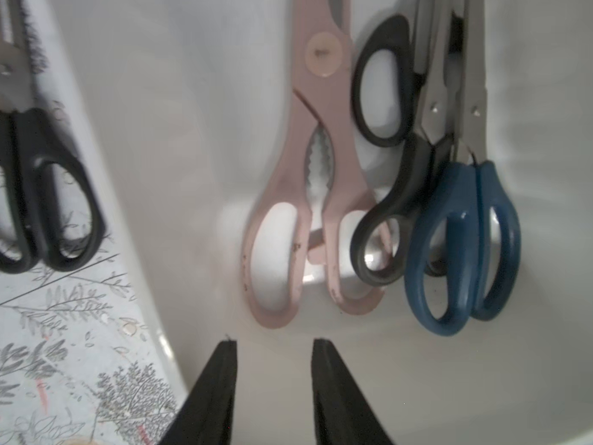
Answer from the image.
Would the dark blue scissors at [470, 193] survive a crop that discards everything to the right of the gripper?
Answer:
No.
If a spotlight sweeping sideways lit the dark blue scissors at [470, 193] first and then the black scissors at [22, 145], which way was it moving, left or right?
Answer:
Left.
